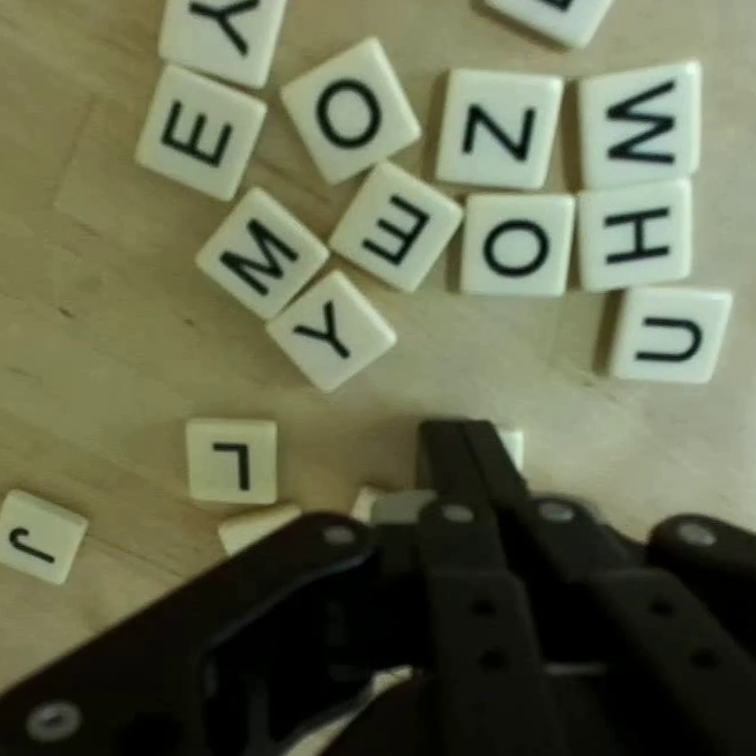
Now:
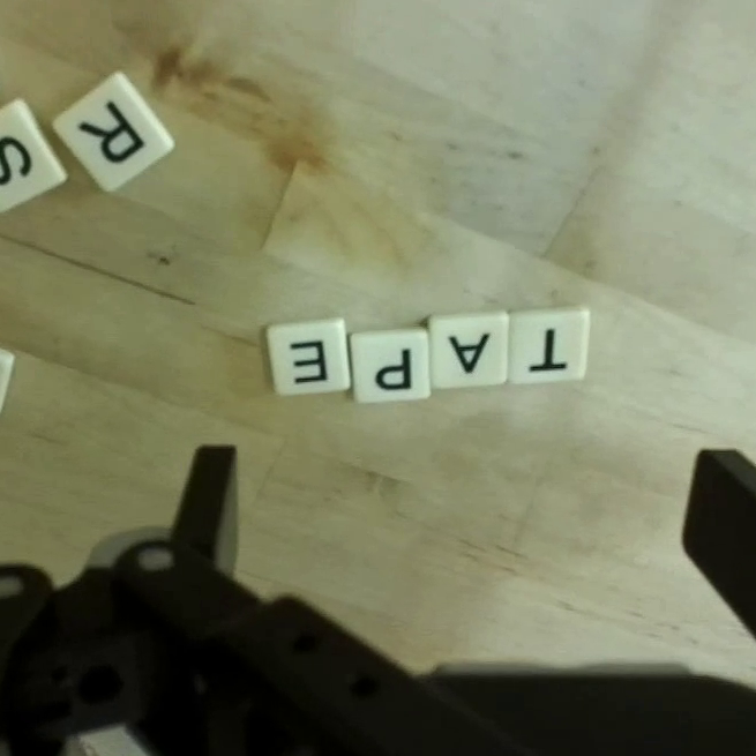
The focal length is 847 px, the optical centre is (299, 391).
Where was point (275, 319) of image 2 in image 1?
hidden
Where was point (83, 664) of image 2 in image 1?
on the gripper
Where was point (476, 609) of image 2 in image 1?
out of view
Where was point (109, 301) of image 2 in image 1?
hidden
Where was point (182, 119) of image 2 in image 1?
hidden
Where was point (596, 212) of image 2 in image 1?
out of view
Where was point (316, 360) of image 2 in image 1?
hidden
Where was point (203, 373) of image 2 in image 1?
hidden
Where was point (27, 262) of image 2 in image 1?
hidden
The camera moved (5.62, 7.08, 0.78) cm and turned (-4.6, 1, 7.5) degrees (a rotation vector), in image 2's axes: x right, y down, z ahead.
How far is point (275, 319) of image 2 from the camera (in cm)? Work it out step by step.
Same point in image 1: hidden, so can't triangulate
Depth by eye ≈ 20.3 cm
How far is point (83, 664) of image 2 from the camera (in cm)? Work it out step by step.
Same point in image 1: it moves with the camera, so can't triangulate
Depth by eye ≈ 11.2 cm
